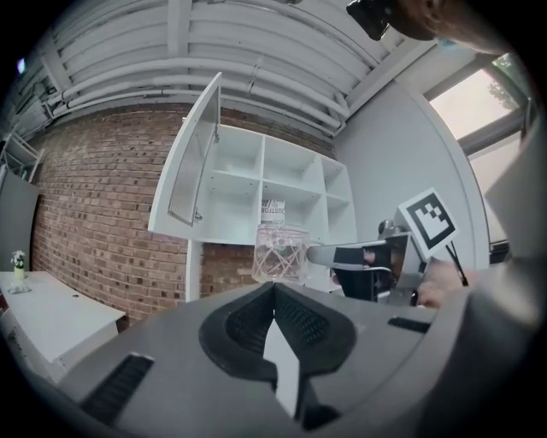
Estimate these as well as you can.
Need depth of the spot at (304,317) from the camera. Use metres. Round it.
The spot at (304,317) sits about 0.07 metres away.
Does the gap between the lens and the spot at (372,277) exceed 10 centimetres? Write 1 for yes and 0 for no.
1
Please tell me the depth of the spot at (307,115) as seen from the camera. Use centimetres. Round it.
The camera is 124 centimetres from the spot at (307,115).
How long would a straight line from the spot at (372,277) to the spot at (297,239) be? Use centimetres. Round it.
Estimated: 12 centimetres.
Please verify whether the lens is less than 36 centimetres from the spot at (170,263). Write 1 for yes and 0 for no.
0
